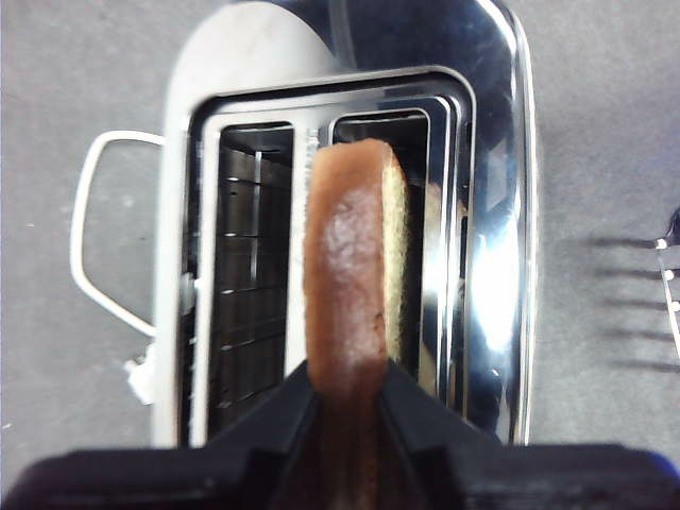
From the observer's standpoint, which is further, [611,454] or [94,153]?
[94,153]

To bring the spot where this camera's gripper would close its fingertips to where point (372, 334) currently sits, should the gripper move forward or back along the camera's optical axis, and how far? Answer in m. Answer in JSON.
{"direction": "back", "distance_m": 0.038}

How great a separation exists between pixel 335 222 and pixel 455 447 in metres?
0.047

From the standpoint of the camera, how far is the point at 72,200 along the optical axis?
498mm

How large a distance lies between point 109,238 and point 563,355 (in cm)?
41.5

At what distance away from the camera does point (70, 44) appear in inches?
19.56

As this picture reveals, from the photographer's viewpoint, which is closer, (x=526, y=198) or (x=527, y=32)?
(x=526, y=198)

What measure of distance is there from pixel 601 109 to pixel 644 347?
151mm

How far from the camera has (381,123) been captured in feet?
0.594

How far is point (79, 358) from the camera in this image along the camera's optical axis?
1.641ft

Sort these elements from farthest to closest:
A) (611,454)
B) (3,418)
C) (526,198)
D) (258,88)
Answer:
(3,418)
(258,88)
(526,198)
(611,454)

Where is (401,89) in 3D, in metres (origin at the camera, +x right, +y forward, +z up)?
(0.019, 0.171, 0.059)

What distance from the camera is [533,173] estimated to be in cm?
15.7

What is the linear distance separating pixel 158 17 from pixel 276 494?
48.4 centimetres

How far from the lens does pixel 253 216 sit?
23.0 cm

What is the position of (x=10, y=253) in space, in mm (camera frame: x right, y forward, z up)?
(-379, 542, 3)

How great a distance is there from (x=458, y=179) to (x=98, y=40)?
46.7cm

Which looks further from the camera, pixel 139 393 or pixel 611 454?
pixel 139 393

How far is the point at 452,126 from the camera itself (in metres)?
0.163

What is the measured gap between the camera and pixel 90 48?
0.485m

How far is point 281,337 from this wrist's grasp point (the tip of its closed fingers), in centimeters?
12.6

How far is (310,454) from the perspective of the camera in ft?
0.317

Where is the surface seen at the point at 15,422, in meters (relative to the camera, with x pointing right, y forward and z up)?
(-0.374, 0.543, -0.188)

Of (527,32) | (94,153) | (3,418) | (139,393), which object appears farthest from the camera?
(3,418)

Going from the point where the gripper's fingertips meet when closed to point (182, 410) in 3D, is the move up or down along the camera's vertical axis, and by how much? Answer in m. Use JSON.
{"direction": "down", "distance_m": 0.040}

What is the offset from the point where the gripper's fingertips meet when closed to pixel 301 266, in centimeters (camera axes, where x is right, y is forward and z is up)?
(-1.8, 5.5, 2.3)

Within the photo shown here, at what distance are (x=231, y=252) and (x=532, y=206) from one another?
128mm
